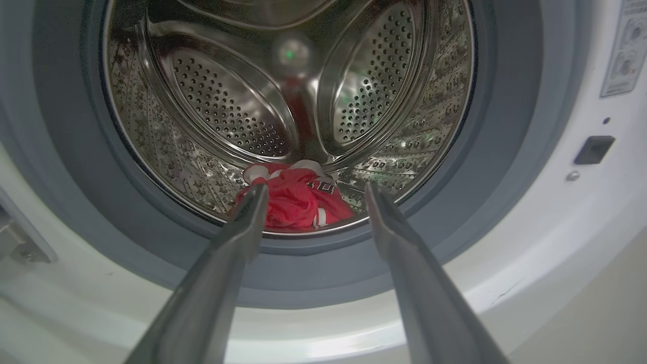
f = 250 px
Comparing the spot at (95, 39) with the spot at (136, 21), the object at greater depth is the spot at (136, 21).
From where the picture was taken, the spot at (592, 239) is about 19.9 centimetres away.
The z-distance from the camera to the spot at (286, 42) is 45.6 centimetres.
The depth of the spot at (203, 178) exceeds that of the spot at (90, 33) by 31.8 centimetres.
The spot at (558, 22) is at a depth of 11.8 centimetres.
